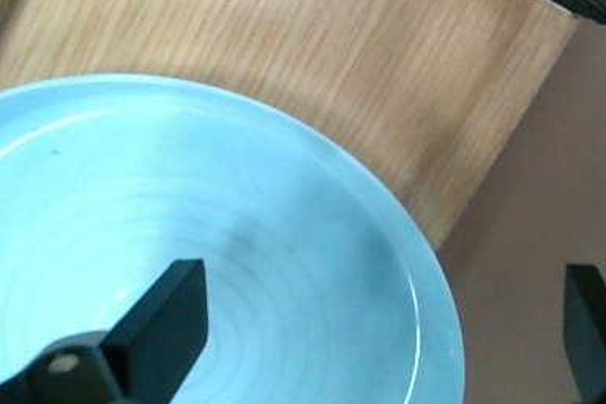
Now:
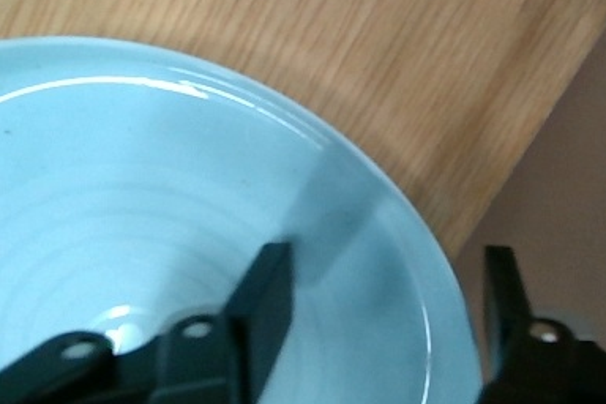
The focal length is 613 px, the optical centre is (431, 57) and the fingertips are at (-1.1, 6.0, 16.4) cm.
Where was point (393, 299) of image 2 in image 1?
[387, 288]
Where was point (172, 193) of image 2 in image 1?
[197, 201]
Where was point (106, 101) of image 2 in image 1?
[141, 125]
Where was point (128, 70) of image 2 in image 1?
[157, 99]
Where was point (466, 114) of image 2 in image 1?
[446, 127]
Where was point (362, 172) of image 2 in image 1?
[359, 180]
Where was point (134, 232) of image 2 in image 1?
[165, 235]
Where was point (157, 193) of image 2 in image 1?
[184, 201]
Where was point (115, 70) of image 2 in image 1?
[146, 99]
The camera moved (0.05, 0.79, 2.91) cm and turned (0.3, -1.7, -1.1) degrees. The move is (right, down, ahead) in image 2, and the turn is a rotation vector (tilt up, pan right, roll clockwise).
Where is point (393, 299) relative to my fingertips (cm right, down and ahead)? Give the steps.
In image 1: (387, 288)
Lens distortion: small
With the camera's turn undone = (387, 288) rotated by (-0.3, 1.7, 1.1) degrees = (401, 291)
Shift in x = 401 - 393 = 8 px, too small to triangulate
Estimated depth ≈ 15.9 cm
Right of the camera = (x - centre x) * depth / focal length = (393 - 431) * 15.9 / 613 = -1.0 cm
Down from the camera = (y - centre y) * depth / focal length = (299 - 57) * 15.9 / 613 = 6.3 cm
From the fingertips = (right, down, depth) - fingertips = (-1.0, 6.3, 15.9) - (-1.1, 6.0, 16.4) = (0.1, 0.3, -0.5) cm
Between the fingers? yes
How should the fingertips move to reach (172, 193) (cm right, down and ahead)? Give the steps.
In image 1: (197, 201)
Lens distortion: small
With the camera's turn undone = (197, 201) rotated by (-0.3, 1.7, 1.1) degrees = (215, 199)
Shift in x = 215 - 172 = 43 px
Pixels from centre = 215 - 431 = -216 px
Depth = (focal length * move right - pixels from centre * move ahead) / shift = (613 * 0.05 - (-216) * 2.91) / 43 = (30.65 - (-628.56)) / 43 = 659.21 / 43 = 15.3 cm
Right of the camera = (x - centre x) * depth / focal length = (172 - 431) * 15.3 / 613 = -6.5 cm
Down from the camera = (y - centre y) * depth / focal length = (193 - 57) * 15.3 / 613 = 3.4 cm
From the fingertips = (right, down, depth) - fingertips = (-6.5, 3.4, 15.3) - (-1.1, 6.0, 16.4) = (-5.4, -2.6, -1.1) cm
Between the fingers? no
